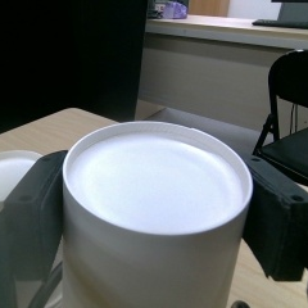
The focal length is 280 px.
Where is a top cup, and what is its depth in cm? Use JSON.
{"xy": [154, 193], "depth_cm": 8.2}
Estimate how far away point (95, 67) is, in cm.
122.7
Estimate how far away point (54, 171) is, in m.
0.085
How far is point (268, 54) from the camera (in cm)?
128.9
